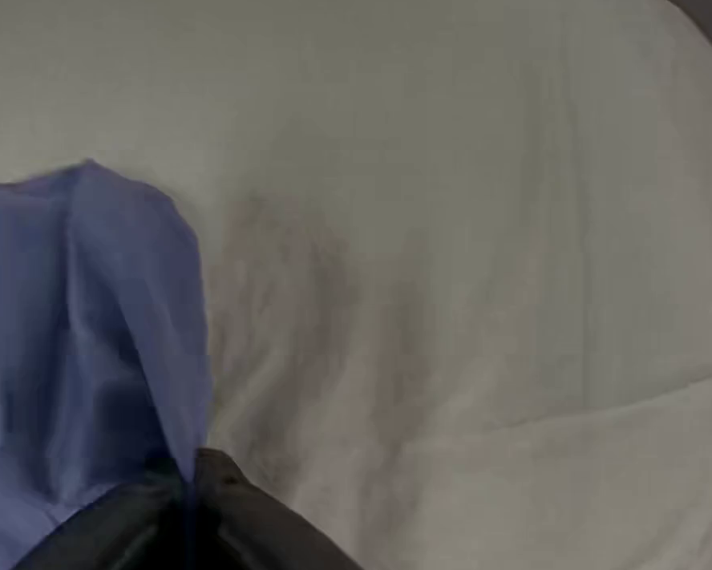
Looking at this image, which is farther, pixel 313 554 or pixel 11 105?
pixel 11 105

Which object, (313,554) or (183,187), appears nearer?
(313,554)

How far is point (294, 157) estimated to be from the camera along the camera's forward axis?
20.6 cm

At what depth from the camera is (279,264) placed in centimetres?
18.5

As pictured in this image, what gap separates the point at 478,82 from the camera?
27.5 centimetres

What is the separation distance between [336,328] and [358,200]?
0.201 ft

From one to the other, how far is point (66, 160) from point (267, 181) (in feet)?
0.303

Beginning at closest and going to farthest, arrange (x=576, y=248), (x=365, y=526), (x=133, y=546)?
(x=133, y=546) → (x=365, y=526) → (x=576, y=248)

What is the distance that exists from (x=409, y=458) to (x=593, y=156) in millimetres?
234

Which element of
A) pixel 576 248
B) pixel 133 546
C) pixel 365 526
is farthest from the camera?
pixel 576 248

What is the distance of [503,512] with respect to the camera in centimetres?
18.3

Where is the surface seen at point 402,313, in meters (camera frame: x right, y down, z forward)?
(0.020, 0.012, 0.197)

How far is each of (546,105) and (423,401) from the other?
0.222 metres

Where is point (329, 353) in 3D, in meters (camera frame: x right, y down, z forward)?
(-0.010, 0.027, 0.180)

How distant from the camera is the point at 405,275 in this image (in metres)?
0.203

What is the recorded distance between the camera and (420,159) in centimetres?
23.1

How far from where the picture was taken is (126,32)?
0.668 ft

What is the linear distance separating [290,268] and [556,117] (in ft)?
0.733

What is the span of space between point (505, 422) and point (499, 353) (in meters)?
0.031

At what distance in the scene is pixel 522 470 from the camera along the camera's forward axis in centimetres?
19.3

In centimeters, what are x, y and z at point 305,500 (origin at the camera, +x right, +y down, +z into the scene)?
(-1.4, 7.9, 15.8)

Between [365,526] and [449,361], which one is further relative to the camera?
[449,361]

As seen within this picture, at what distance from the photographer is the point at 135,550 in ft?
0.207
